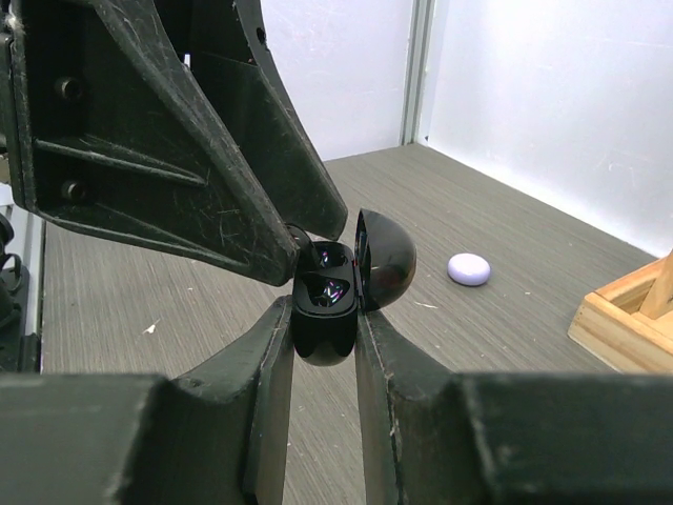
please estimate depth for pixel (573, 281)
I need it in inches. 19.4 inches
what's the gap in depth from pixel (78, 87) to pixel (258, 130)
I need it in inches. 1.4 inches
Find which of pixel (522, 190) and pixel (667, 283) lies farther from the camera. pixel (522, 190)
Range to pixel (402, 343) in inches? 3.9 inches
I want to know how far pixel (196, 253) is from the camera. I need it in inches. 4.9 inches
